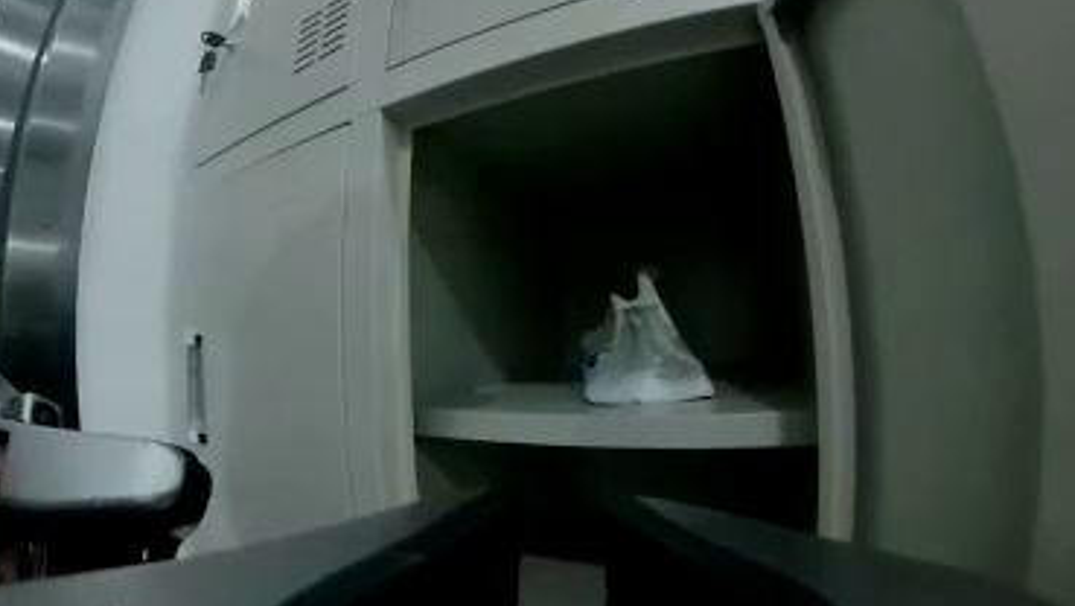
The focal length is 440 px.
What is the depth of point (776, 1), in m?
0.178
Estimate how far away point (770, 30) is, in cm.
18.8
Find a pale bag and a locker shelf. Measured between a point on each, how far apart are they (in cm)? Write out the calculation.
Pale bag: at (645, 348), depth ≈ 30.5 cm
Locker shelf: at (546, 415), depth ≈ 27.6 cm
Offset across the image ≈ 7.9 cm
Depth offset = 30.5 − 27.6 = 2.9 cm
Straight-line distance = √(offset across the image² + depth offset²) = √(7.9² + 2.9²) = 8.4 cm
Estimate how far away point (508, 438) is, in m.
0.283
